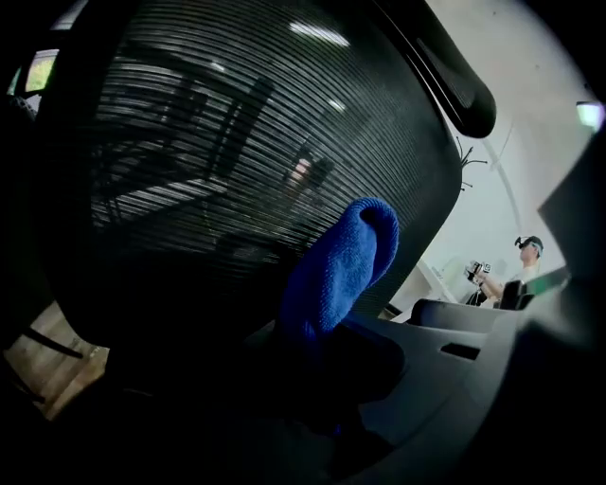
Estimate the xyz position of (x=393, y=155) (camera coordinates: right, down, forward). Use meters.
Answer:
(0.101, -0.091, 0.129)

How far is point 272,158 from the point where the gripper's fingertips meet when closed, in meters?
0.111

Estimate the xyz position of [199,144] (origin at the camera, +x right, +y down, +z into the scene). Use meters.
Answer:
(-0.057, -0.053, 0.062)

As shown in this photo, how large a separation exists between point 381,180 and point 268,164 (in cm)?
11.7

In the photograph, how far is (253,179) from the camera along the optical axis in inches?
3.29

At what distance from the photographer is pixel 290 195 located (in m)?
0.099

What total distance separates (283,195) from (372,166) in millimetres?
95

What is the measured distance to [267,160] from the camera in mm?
83

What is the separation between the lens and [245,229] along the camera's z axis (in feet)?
0.304

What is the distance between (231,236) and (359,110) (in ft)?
0.480

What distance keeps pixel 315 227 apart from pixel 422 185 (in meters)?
0.189

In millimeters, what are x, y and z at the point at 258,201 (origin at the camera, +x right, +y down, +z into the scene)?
(-28, -25, 90)

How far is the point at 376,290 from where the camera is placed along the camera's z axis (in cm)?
20.3

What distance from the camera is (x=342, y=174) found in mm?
112

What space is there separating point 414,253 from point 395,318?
1297 mm

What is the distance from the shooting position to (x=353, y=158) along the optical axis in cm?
11.1

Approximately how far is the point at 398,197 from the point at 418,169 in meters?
0.060

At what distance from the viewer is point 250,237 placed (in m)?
0.096

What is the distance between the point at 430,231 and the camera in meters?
0.213
